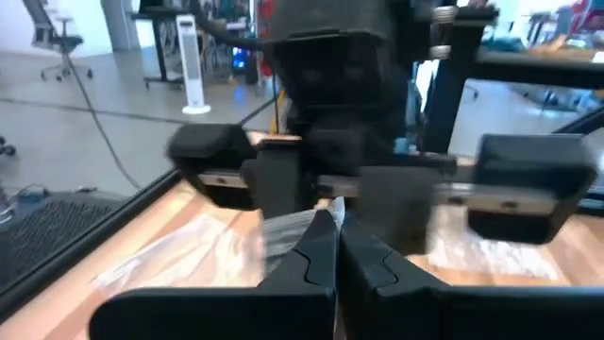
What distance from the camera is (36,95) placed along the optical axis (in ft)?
12.30

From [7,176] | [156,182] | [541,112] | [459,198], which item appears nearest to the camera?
[459,198]

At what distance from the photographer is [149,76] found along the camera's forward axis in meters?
4.64

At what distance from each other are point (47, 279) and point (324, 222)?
15.47 inches

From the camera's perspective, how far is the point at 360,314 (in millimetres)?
69

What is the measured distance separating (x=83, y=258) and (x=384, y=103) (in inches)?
16.31

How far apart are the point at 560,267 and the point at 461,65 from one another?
0.59 meters

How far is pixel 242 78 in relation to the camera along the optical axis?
14.734 ft

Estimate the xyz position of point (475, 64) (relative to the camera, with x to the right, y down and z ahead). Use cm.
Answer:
(45.2, -28.7, 80.2)

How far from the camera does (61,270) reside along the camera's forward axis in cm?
35.0

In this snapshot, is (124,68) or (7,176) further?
(124,68)

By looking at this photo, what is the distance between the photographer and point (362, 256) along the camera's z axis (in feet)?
0.23

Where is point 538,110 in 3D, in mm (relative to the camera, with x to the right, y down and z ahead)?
(2741, -726, 3542)

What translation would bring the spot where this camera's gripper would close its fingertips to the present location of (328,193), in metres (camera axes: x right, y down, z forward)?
(0.002, -0.009, 0.043)

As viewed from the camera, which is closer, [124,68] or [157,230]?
[157,230]

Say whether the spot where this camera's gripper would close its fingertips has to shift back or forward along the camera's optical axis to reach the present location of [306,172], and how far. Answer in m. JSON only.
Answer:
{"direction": "forward", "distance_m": 0.037}

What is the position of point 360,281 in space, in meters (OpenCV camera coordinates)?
(0.012, 0.024, 0.067)

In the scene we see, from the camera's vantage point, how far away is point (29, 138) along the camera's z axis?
8.536 feet

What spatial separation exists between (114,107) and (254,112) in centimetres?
160.5

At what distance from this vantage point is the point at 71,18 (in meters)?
4.55

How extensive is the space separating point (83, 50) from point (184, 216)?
19.382ft

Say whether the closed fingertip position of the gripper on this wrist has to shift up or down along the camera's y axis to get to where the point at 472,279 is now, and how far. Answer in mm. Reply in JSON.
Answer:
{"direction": "down", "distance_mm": 109}

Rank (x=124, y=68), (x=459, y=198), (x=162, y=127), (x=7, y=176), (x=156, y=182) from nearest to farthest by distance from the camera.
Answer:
(x=459, y=198)
(x=156, y=182)
(x=7, y=176)
(x=162, y=127)
(x=124, y=68)

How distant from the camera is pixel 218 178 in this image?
0.17m

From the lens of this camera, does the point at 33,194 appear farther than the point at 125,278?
Yes

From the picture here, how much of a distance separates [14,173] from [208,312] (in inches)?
111.86

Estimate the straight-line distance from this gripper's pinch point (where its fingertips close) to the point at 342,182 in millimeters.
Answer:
41
